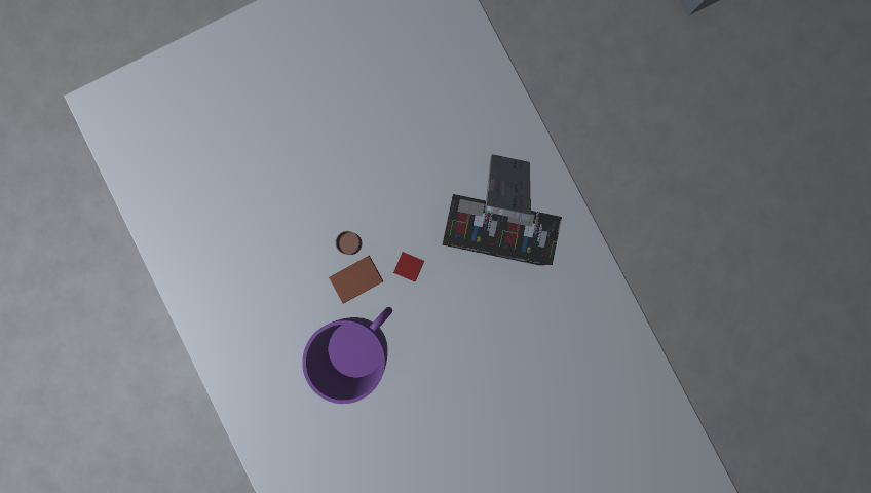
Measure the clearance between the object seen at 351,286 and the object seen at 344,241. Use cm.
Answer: 1 cm
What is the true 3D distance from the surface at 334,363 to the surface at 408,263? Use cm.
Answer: 17 cm
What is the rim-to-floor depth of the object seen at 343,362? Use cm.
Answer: 9 cm
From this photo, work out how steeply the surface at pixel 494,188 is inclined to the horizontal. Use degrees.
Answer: 49°
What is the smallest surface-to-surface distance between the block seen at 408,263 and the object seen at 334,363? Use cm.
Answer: 4 cm
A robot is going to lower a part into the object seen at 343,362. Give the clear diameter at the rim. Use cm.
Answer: 9 cm
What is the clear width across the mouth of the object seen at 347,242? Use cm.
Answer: 3 cm
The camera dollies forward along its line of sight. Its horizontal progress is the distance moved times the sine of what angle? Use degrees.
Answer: 3°
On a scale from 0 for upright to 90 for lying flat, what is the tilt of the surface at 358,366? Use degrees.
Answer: 90°
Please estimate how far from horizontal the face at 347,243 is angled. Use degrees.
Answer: 0°
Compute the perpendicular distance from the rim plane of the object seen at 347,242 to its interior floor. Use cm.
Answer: 2 cm
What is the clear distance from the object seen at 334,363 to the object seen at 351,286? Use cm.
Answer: 2 cm
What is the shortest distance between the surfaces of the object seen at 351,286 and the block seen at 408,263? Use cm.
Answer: 2 cm
